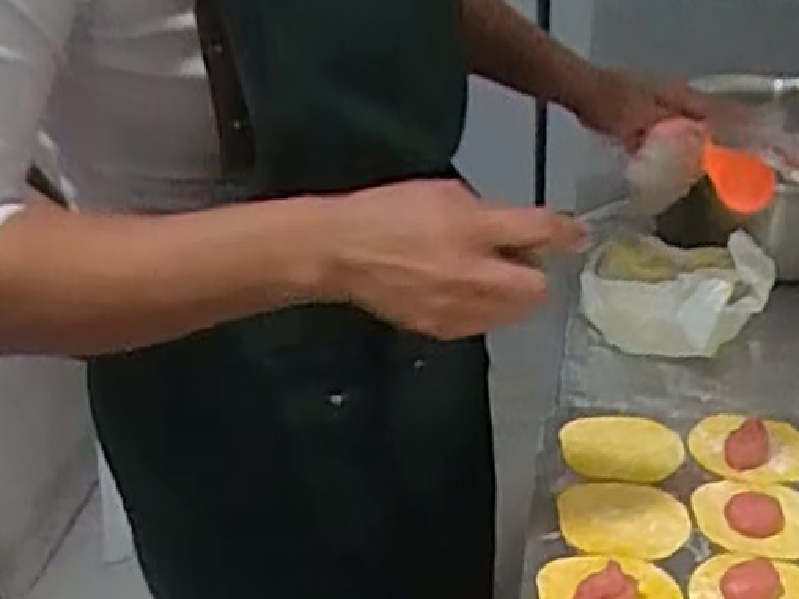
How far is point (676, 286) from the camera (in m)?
0.860
